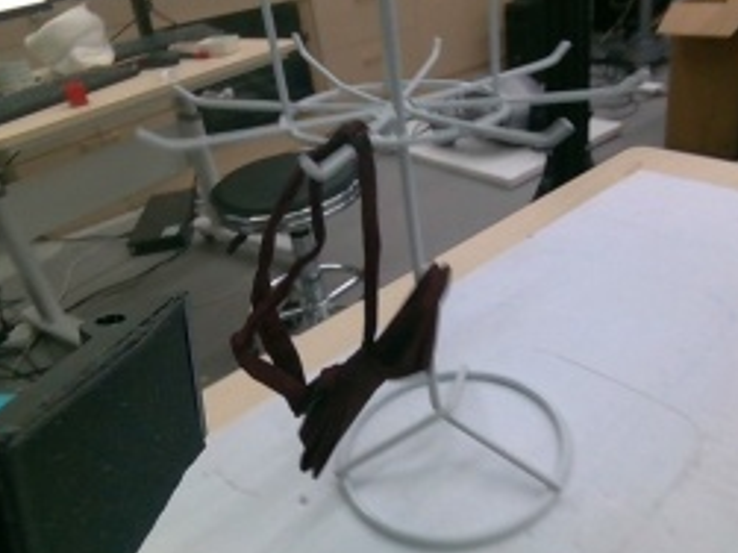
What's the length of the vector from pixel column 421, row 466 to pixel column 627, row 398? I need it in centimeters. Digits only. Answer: 13.6
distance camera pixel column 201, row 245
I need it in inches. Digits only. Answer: 89.1
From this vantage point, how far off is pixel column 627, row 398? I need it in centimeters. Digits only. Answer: 38.5
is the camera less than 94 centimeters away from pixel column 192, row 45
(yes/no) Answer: no
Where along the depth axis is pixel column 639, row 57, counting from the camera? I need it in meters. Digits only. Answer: 3.280
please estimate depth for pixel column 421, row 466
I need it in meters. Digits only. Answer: 0.371
